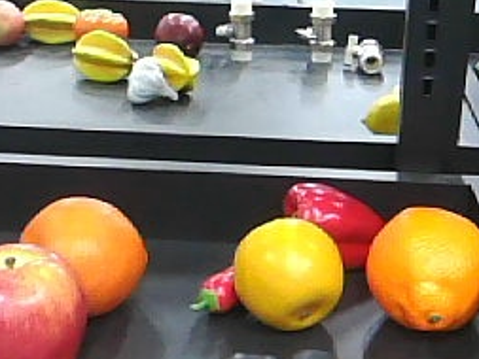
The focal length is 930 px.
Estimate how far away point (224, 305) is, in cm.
72.2
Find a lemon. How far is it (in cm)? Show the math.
Position in the image: (288, 269)
Endpoints: (288, 218), (288, 329)
Size in pixels = 329 - 218 = 111 px
Actual size ~ 8.3 cm
Distance = focal length * actual size / size in pixels = 930 * 8.3 / 111 = 69.5 cm
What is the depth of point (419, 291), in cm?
68.0
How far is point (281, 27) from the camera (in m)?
1.593
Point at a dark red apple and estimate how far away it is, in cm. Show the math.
Position in the image: (178, 31)
Endpoints: (160, 22), (203, 41)
Size in pixels = sqrt((203 - 160)**2 + (41 - 22)**2) = 47 px
Actual size ~ 7.3 cm
Distance = focal length * actual size / size in pixels = 930 * 7.3 / 47 = 144.4 cm
